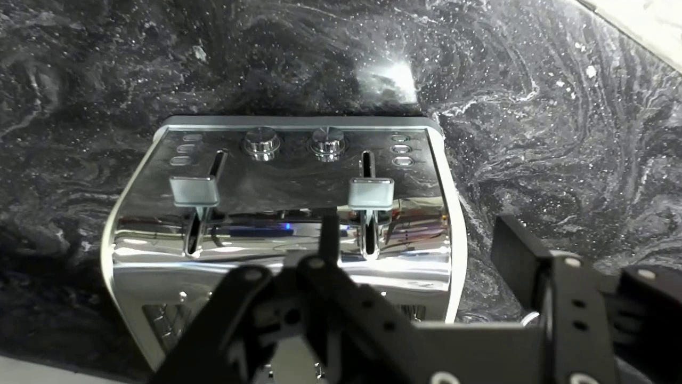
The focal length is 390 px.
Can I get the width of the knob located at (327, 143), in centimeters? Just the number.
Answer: 3
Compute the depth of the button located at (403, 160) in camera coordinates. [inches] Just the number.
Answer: 13
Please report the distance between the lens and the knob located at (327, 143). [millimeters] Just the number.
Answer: 322
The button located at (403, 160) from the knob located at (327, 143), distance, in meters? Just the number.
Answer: 0.07
